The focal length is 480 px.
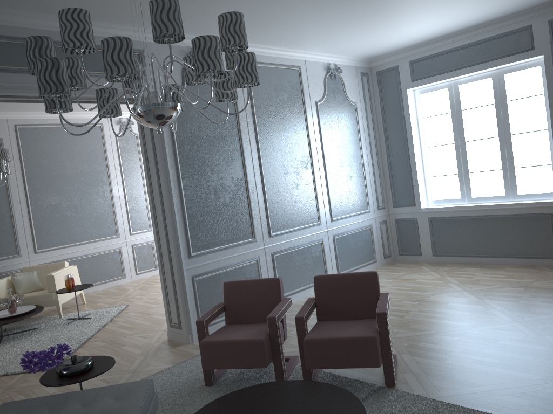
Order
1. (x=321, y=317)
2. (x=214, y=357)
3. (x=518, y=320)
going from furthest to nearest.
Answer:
1. (x=518, y=320)
2. (x=321, y=317)
3. (x=214, y=357)

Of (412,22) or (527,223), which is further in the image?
(527,223)

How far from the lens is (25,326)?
18.5ft

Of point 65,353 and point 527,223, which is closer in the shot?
point 65,353

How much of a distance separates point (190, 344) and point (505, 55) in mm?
4462

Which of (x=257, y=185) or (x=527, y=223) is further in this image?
(x=527, y=223)

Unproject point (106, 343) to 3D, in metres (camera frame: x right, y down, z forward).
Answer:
(-1.62, 1.39, 4.57)

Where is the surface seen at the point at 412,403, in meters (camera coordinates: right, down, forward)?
(0.75, 1.14, 2.65)

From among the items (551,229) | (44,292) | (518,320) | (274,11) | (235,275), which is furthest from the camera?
(44,292)

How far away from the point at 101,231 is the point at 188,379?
4651 millimetres

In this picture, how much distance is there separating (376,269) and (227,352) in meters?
3.52

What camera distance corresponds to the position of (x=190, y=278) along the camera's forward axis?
427 centimetres

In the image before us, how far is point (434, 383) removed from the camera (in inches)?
113

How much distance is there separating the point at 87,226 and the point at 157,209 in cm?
355

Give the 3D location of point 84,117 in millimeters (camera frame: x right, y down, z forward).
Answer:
(-2964, -1251, 7392)

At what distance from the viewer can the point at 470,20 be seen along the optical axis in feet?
16.8

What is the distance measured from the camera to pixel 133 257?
7811 millimetres

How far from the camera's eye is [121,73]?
1710mm

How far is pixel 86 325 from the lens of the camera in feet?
17.3

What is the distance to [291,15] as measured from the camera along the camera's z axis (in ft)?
13.8

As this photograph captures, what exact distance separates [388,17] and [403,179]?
236cm

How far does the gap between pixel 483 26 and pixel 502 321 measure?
335 cm

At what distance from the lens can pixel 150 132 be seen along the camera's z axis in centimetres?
419
